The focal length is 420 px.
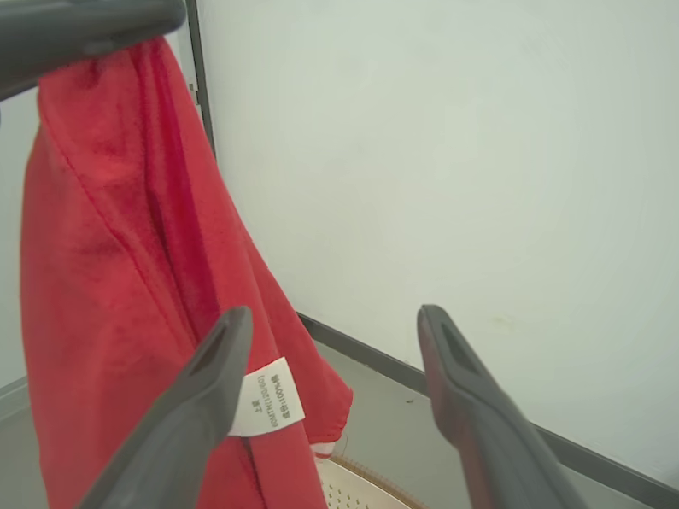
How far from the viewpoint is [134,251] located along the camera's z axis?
0.146 metres

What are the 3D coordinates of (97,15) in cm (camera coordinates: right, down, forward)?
(-6.6, -6.5, 12.3)

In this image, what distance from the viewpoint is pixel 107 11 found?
0.124m

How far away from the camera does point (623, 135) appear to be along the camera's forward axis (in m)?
0.452

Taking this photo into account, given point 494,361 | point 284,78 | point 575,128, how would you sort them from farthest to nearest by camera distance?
point 284,78, point 494,361, point 575,128

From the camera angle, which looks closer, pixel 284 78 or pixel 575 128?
pixel 575 128

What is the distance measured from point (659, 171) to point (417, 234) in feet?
1.053

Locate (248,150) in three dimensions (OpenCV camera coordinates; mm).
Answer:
(-180, -206, 886)

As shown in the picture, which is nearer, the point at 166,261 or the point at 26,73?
the point at 26,73

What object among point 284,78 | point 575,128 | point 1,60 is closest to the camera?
point 1,60

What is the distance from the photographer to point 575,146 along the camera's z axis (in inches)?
19.17

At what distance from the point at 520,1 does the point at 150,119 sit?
49.3 cm

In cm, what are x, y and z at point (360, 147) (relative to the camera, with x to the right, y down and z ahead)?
(3.6, -16.8, 69.3)

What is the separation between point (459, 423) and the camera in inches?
2.94

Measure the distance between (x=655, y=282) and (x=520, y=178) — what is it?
0.647 feet

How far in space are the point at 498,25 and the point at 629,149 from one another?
20.5 cm

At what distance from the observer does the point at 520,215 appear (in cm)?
55.1

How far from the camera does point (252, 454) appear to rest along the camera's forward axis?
0.146m

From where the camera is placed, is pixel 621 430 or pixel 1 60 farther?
pixel 621 430

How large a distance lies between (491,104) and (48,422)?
547mm

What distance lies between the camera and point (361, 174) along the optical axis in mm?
709

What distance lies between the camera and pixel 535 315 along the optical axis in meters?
0.575

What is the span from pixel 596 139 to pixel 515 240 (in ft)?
0.496
